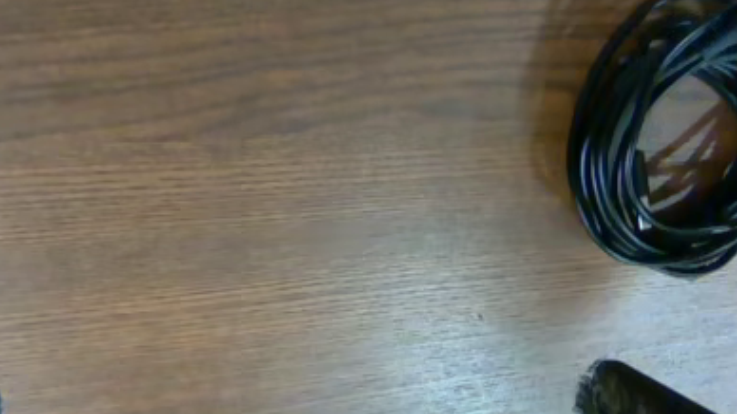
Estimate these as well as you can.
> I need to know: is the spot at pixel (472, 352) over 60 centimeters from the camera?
no
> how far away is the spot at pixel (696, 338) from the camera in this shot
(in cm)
Roughly 29.8 centimeters.
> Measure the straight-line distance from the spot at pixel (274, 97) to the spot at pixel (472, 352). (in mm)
Looks like 134 millimeters.
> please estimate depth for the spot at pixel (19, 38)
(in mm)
Approximately 165 millimeters.
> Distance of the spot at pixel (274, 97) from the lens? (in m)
Looks like 0.195 meters.
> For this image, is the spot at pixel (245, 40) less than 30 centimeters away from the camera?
yes
